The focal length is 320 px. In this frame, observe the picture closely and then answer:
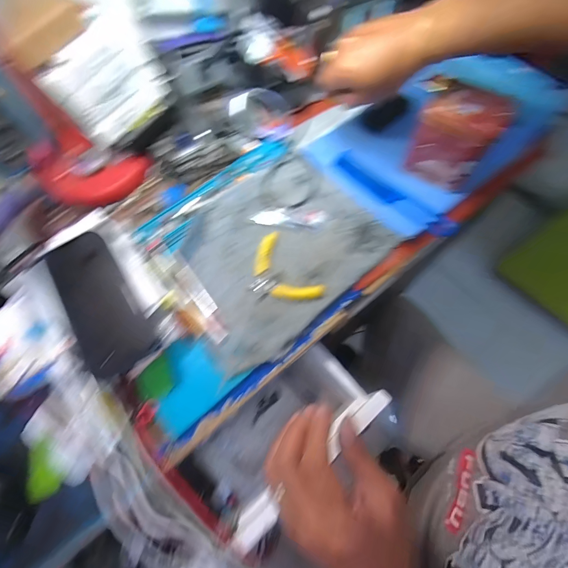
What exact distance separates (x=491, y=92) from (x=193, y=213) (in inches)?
15.99

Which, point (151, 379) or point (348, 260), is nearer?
point (151, 379)

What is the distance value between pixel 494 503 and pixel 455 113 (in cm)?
41.0

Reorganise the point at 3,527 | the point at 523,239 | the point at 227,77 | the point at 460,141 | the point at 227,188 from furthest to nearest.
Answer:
1. the point at 523,239
2. the point at 227,77
3. the point at 227,188
4. the point at 460,141
5. the point at 3,527

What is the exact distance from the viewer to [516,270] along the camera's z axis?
1326mm

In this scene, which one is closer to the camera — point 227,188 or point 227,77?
point 227,188

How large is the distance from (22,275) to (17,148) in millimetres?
219

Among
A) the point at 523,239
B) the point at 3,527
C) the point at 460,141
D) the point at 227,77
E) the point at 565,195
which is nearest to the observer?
the point at 3,527

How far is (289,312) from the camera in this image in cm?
38.2

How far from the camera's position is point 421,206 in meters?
0.44

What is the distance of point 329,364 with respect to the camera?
414 mm

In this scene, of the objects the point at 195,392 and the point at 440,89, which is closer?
the point at 195,392

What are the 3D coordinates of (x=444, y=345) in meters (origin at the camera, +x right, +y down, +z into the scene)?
(0.336, 0.128, 0.676)

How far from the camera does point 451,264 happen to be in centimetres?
139.5

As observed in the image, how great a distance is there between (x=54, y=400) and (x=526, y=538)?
45.5cm

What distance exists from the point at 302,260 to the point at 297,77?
1.026 ft

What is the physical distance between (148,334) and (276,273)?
6.35 inches

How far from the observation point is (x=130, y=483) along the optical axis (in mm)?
306

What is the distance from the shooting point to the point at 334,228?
0.42 m

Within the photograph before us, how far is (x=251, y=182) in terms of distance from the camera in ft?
1.48

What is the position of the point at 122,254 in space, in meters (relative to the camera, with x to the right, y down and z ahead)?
(-0.182, -0.034, 0.352)

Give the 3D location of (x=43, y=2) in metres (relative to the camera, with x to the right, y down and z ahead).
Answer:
(-0.309, -0.362, 0.391)

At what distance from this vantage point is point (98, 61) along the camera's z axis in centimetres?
35.5
